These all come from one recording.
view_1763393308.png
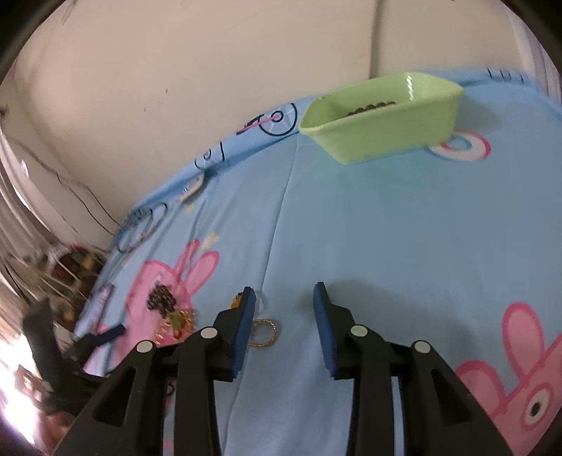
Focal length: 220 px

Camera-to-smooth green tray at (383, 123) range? 14.7cm
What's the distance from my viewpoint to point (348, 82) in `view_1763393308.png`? 27.1cm
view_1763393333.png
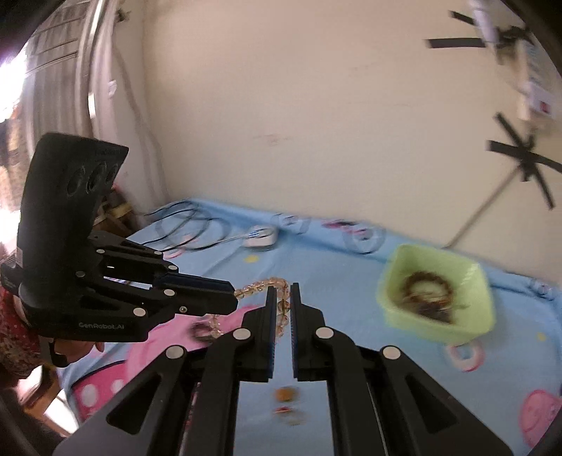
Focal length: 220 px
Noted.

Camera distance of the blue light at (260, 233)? 48.2cm
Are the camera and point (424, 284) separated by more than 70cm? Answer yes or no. No
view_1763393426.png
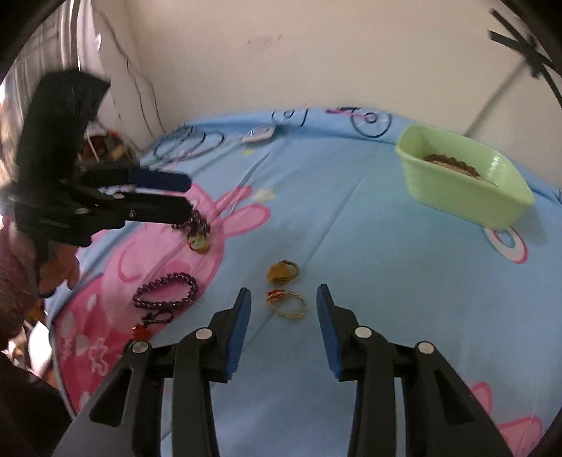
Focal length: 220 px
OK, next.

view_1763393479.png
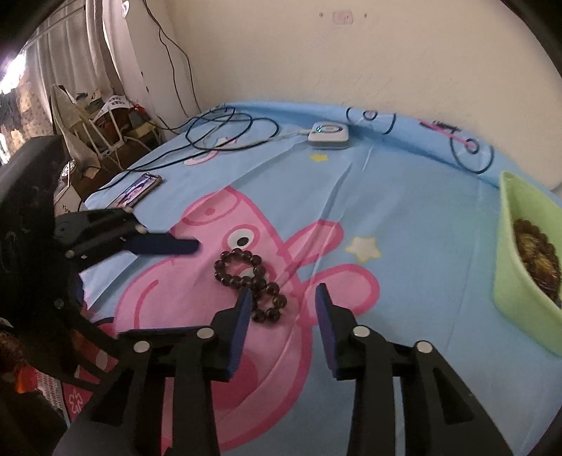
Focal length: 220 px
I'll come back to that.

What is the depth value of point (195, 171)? 30.4cm
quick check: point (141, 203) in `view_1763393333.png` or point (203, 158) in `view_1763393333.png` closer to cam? Point (203, 158) in `view_1763393333.png`
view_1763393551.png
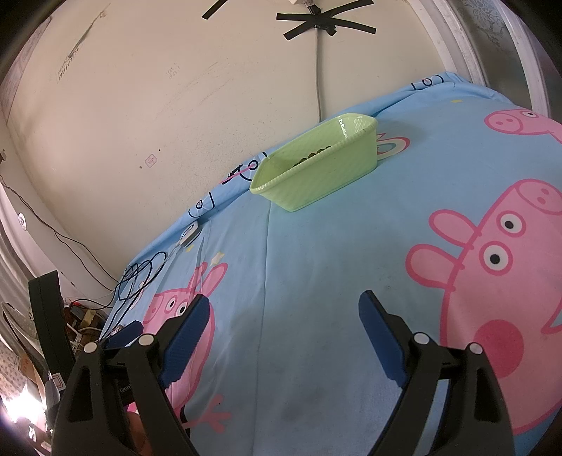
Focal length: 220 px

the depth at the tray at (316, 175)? 22.9cm
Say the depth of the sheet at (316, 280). 16.6cm
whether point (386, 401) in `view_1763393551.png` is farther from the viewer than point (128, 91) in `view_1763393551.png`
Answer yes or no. No
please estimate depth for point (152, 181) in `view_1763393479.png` 30.2cm
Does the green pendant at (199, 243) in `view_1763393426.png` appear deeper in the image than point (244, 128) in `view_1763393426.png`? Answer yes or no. No
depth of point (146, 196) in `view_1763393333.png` 72.3cm
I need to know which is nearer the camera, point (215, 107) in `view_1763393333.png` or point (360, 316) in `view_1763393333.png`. Point (360, 316) in `view_1763393333.png`
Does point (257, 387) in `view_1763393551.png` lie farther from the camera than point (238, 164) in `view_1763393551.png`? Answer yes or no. No
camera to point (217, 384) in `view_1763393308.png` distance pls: 11.8cm
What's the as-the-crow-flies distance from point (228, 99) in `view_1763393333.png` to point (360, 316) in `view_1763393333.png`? 52.8cm
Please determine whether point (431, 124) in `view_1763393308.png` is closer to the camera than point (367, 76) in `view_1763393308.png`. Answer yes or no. Yes
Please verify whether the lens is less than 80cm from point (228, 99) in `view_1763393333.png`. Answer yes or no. Yes
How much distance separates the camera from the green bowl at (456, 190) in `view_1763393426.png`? 16.8cm
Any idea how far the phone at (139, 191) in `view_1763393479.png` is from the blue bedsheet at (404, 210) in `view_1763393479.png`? 37.1cm
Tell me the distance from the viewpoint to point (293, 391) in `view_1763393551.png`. 10.7cm
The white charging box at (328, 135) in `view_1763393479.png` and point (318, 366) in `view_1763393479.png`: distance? 29.3cm
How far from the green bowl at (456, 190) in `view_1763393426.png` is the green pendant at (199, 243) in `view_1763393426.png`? 28.2cm
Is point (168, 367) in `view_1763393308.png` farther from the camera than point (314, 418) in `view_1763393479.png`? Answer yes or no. No
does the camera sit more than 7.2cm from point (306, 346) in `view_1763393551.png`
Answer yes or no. Yes
